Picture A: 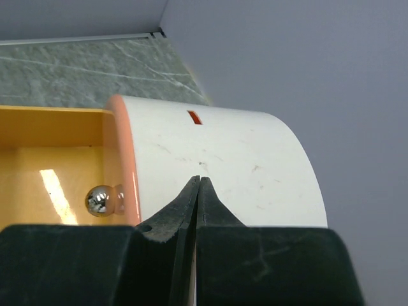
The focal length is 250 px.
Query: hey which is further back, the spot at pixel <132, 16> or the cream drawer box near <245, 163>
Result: The spot at pixel <132, 16>
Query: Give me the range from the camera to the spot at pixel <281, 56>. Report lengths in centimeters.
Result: 40.9 cm
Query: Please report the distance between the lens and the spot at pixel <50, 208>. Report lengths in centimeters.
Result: 25.8 cm
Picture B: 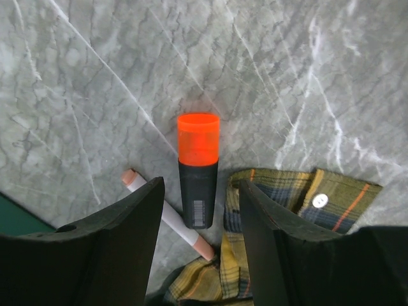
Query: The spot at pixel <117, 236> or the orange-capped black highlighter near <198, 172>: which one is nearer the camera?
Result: The spot at pixel <117, 236>
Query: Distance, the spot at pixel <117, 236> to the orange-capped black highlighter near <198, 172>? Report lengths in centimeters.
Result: 9.4 cm
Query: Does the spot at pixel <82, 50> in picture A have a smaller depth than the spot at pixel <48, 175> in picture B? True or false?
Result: False
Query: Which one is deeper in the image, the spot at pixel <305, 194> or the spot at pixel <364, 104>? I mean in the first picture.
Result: The spot at pixel <364, 104>
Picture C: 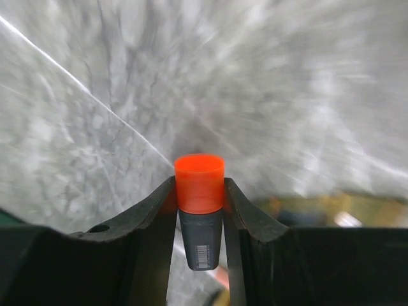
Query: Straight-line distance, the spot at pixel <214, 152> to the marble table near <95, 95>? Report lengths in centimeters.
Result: 8.2 cm
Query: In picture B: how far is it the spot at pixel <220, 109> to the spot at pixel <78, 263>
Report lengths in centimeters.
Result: 12.5 cm
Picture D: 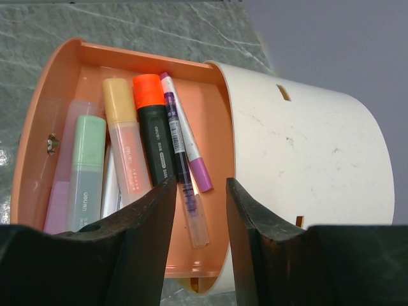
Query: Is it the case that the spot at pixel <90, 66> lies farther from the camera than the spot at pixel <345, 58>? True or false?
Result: False
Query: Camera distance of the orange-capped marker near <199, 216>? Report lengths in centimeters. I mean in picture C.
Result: 13.1 cm
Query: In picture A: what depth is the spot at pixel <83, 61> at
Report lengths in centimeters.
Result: 47.3 cm
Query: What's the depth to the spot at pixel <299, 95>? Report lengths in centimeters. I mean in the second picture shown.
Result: 15.8 cm
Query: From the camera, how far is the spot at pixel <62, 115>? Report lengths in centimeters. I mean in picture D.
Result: 20.3 cm
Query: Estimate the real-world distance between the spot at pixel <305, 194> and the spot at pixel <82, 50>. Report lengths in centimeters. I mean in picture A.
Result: 48.6 cm
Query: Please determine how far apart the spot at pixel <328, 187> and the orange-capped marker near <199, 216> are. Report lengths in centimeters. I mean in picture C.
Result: 11.0 cm
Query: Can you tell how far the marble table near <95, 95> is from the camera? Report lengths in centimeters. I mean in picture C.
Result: 15.0 cm
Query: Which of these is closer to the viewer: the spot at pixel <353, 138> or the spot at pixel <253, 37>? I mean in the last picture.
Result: The spot at pixel <353, 138>
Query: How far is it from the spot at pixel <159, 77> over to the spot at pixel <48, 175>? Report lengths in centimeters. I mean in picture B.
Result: 11.9 cm
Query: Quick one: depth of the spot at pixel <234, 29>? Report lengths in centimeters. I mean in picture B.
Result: 13.5 cm
